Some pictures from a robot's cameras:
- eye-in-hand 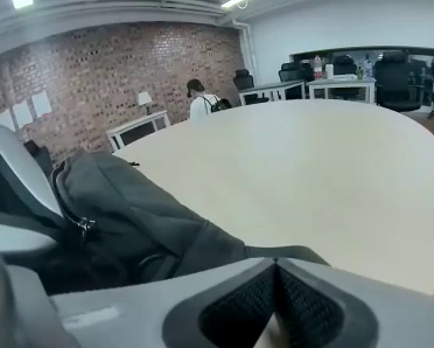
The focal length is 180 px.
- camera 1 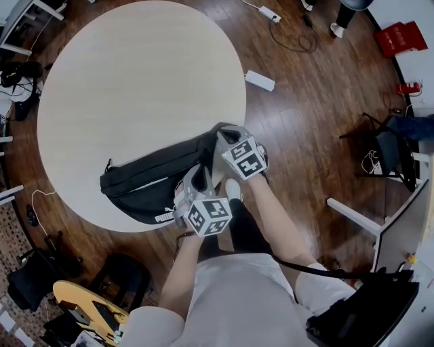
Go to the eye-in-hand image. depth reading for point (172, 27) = 9.5 ft
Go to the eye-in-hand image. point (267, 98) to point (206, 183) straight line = 12.8 ft
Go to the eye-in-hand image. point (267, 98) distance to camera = 11.8 ft
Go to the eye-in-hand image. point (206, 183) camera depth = 0.9 ft
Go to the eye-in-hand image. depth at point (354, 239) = 0.4 ft
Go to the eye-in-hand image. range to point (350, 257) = 0.3 ft
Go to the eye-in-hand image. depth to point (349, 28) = 7.3 ft
